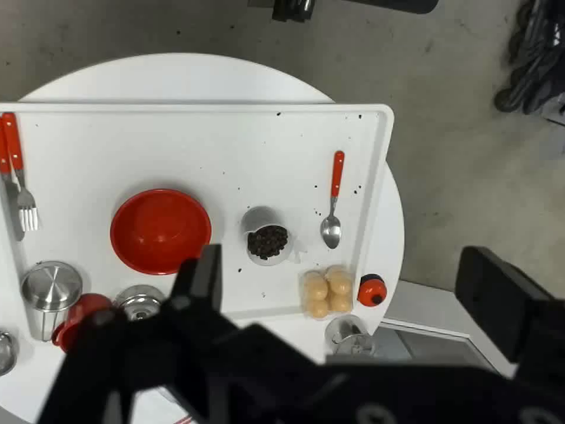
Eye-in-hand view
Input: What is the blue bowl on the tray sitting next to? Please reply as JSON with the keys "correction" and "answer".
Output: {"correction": "The bowl is red, not blue.", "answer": "It sits to the left of a small metal cup."}
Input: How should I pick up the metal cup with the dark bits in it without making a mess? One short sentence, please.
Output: Grip it gently by its sides and keep it upright so the dark bits don't spill.
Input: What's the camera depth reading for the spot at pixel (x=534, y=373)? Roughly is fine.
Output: ~4 inches
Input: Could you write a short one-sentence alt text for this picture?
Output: Overhead view of a white tray on a round white table, holding a bowl, cutlery and small metal kitchenware, with dark gripper parts in the foreground.
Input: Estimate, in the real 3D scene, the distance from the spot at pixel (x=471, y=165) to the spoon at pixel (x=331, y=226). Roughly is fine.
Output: ~47 inches
